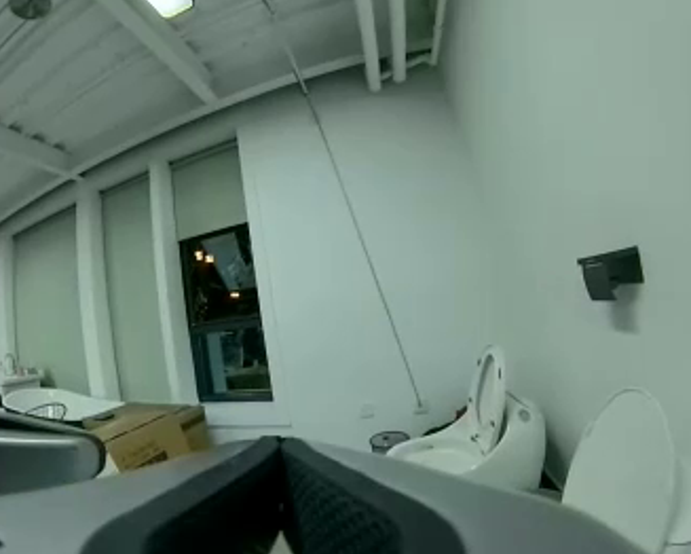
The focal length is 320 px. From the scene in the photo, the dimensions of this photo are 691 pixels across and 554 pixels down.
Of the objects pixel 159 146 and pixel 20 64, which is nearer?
pixel 20 64

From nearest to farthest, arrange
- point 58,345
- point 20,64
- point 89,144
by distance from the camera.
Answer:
point 20,64, point 89,144, point 58,345

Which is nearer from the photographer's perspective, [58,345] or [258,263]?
[258,263]

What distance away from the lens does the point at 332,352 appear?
2040mm

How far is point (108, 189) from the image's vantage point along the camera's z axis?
2580mm

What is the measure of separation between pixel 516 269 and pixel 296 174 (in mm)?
1509

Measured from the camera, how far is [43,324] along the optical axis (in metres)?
2.55

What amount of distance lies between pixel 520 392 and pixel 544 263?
86.0 centimetres

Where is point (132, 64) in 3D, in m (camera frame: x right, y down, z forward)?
(-1.407, -1.511, 1.640)

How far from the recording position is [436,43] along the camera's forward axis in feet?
5.65

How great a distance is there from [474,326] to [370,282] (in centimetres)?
69.4

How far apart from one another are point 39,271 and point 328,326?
3.46m

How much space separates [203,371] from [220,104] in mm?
2159

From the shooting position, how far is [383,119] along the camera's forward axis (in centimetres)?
211.5

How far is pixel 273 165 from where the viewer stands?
2.19 meters

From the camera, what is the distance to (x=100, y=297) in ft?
7.92

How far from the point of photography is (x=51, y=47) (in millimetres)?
1193

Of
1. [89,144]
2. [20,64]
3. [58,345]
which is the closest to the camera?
[20,64]

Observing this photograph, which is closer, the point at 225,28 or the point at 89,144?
the point at 225,28

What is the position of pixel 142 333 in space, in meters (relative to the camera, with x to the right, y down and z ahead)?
(-1.745, 0.496, 2.371)

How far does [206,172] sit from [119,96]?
95.3 cm

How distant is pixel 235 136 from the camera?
7.801ft

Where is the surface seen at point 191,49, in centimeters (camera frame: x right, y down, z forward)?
(-97.8, -157.0, 171.8)
